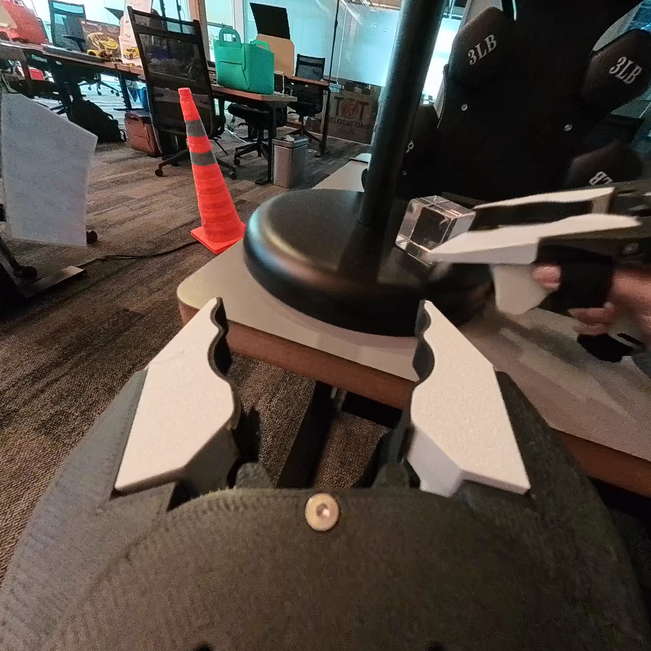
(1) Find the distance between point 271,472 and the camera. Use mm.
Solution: 758
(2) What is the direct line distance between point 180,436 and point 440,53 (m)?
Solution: 6.544
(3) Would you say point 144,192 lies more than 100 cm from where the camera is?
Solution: yes
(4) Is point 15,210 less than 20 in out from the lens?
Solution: no
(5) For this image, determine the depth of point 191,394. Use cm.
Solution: 7.8
